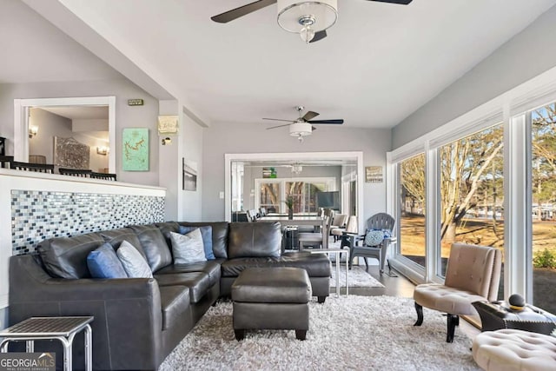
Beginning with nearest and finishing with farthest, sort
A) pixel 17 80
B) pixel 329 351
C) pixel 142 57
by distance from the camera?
pixel 329 351 → pixel 142 57 → pixel 17 80

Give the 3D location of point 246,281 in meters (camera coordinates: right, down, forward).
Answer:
(-0.27, 0.82, 2.70)

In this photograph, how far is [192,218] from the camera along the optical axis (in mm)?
5391

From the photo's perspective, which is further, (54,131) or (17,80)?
(54,131)

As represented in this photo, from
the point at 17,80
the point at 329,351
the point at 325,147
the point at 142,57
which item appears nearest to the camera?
the point at 329,351

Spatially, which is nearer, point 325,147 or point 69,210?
point 69,210

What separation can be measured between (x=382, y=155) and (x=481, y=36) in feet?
11.8

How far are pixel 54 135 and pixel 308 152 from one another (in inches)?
196

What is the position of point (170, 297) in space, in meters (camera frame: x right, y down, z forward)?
(-0.79, 0.82, 2.30)

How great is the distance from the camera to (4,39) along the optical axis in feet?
11.0

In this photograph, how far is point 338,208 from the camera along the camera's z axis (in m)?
6.54

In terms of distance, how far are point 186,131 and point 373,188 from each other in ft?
11.8

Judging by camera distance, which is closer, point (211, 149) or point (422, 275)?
point (422, 275)

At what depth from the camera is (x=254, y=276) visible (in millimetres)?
2801

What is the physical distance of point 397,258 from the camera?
5.83 metres

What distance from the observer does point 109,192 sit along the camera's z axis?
3.30 m

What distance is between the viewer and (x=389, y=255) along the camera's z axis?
5.92 meters

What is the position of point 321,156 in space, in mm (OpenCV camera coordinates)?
(832, -554, 6086)

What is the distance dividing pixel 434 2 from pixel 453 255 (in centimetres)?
222

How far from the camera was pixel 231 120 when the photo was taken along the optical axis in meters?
5.95

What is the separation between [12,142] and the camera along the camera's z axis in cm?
446

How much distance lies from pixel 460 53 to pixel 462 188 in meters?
1.56

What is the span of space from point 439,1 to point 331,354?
2681mm
